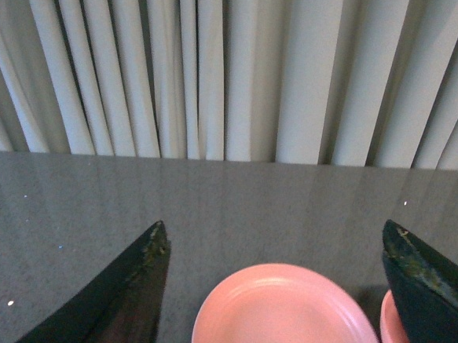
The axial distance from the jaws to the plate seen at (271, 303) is 16.5 cm.
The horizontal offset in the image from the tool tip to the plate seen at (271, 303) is 2.9 cm right.
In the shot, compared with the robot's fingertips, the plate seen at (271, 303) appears lower.
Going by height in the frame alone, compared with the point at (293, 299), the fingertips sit higher.
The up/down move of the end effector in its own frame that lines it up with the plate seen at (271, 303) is 27.5 cm down.
